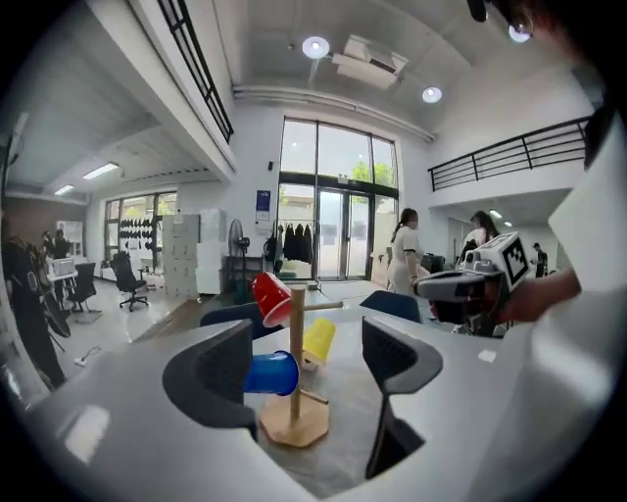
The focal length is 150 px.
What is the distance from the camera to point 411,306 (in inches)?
28.94

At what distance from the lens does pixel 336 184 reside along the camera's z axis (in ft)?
12.242

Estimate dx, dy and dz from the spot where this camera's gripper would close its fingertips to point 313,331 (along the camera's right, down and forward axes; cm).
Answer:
(0.0, 10.9, 14.8)

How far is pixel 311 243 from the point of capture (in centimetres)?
314.1

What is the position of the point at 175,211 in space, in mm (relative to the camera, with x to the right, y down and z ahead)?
(-3112, -835, 2720)

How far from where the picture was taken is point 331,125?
362.1cm

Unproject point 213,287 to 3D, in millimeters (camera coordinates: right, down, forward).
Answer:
(-1859, 800, 2530)

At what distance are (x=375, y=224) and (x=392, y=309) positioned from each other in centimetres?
367.6

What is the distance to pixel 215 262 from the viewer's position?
2.542 meters

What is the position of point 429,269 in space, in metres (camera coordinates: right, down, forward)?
(3.313, 0.612, 3.355)

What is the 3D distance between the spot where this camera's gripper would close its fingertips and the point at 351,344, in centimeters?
55.5

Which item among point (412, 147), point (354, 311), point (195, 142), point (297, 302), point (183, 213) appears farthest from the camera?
point (412, 147)

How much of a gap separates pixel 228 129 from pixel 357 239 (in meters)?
4.340

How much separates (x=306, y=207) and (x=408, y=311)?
10.762 ft

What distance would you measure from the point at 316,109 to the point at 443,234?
5.722 m

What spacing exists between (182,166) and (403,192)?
5.758 metres

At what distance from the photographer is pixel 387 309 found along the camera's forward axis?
31.65 inches

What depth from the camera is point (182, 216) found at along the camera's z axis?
2395 mm

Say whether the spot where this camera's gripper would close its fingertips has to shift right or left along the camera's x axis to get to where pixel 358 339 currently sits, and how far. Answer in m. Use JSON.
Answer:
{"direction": "right", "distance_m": 0.200}

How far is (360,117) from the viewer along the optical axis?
3.434m

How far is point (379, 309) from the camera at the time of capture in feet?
2.727

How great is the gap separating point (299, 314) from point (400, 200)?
494.6 centimetres

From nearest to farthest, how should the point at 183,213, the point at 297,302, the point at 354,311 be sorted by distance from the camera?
the point at 297,302 < the point at 354,311 < the point at 183,213

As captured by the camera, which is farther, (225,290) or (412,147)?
(412,147)

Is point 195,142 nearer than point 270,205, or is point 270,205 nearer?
point 195,142

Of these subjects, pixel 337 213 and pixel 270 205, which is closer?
pixel 270 205

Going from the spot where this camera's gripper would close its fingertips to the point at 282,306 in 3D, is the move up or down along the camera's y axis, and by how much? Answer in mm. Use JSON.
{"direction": "down", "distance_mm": 36}
